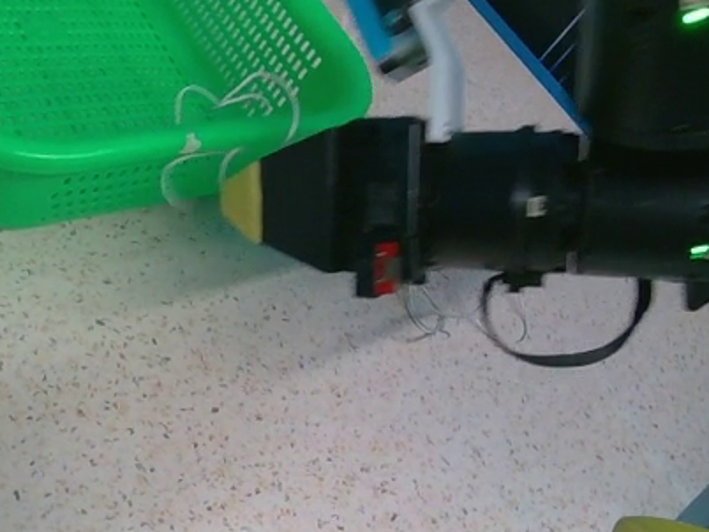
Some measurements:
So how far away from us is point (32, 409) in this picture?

Somewhere near 29.7 cm.

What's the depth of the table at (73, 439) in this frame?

Maybe 29.8 cm.

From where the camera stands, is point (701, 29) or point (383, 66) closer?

Point (701, 29), it seems.

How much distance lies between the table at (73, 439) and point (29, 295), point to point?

Somewhere around 8.0 cm.

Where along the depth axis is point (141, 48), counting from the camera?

47.6 cm.

